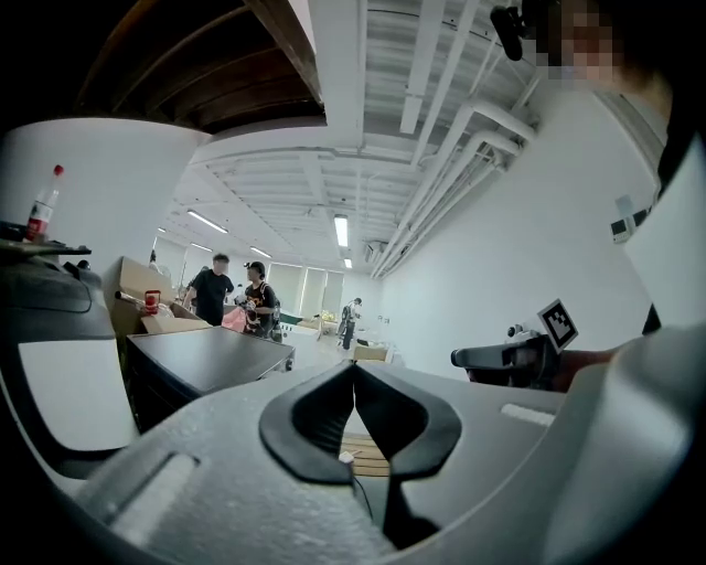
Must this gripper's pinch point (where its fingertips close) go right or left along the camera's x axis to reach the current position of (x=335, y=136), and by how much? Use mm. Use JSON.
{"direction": "left", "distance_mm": 136}

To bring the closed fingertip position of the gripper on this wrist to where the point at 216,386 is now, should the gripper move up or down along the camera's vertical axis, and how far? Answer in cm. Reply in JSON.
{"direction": "down", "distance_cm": 24.3}

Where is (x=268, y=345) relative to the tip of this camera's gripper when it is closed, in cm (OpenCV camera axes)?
(-44.7, 29.9, 68.4)

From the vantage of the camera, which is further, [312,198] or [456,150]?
[312,198]

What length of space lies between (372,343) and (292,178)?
3277mm

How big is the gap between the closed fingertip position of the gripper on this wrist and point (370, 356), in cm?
318.8

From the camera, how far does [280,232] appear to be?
4.161m

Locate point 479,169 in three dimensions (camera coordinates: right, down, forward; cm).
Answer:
(109.6, -94.9, 107.1)

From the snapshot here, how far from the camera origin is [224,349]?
58.8 centimetres

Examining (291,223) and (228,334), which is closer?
(228,334)

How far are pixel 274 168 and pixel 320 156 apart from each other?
70.9cm

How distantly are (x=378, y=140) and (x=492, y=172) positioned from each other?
1.025 metres

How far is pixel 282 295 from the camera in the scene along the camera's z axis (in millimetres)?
5472

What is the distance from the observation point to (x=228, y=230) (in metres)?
4.173

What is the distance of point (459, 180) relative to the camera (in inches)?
51.37

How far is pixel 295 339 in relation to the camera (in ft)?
11.674

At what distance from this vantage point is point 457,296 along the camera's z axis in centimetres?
153.5

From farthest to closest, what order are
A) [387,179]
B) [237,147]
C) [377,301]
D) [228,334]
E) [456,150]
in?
[377,301]
[387,179]
[237,147]
[456,150]
[228,334]

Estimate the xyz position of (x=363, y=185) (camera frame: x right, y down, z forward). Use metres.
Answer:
(0.151, -1.223, 2.012)

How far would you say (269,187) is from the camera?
7.335 feet

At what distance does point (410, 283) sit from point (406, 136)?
2.456 metres

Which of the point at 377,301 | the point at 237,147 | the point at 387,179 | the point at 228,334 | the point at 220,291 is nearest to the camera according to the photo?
the point at 228,334

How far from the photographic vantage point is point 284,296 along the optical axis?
5.468 meters

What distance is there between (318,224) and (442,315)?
290.7 centimetres

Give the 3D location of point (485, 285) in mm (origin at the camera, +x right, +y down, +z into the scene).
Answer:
(1082, 48, 1136)

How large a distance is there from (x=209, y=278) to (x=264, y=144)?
1938 mm

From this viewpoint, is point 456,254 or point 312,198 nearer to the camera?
point 456,254
